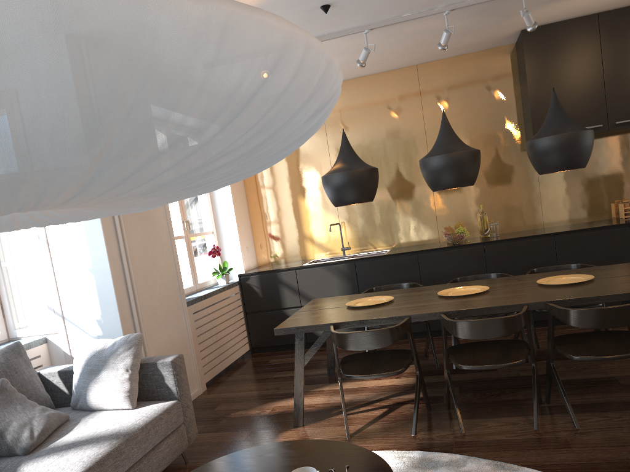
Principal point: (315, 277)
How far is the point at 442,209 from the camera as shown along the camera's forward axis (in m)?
5.91

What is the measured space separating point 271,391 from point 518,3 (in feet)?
12.1

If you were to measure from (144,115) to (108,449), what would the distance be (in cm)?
235

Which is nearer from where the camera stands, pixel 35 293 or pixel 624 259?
pixel 624 259

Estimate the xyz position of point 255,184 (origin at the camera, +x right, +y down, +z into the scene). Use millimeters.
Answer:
(-694, -1086, 6359)

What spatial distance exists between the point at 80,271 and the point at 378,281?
111 inches

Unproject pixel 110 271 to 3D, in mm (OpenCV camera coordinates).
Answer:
(-1402, -34, 3729)

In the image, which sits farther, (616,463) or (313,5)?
(313,5)

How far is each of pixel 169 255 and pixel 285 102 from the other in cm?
384

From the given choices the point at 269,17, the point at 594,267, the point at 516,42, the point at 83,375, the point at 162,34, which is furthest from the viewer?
the point at 516,42

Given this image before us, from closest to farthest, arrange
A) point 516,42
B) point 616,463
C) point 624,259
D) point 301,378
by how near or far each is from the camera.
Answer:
point 616,463 → point 301,378 → point 624,259 → point 516,42

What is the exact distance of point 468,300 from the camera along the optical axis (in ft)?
11.6

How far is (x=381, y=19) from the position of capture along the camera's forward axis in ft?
13.8

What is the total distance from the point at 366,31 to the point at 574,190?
279 cm

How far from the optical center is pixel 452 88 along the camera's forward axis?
5.71 metres

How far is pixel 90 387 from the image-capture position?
3179 mm

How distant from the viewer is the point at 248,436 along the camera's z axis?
3.61m

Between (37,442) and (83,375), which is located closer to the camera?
(37,442)

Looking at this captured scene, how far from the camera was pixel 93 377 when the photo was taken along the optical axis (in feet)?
10.5

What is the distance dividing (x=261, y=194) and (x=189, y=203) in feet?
160

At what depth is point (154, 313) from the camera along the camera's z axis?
419 cm

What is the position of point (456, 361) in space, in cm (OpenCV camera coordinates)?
(84, 50, 323)

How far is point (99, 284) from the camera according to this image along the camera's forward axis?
12.3 ft
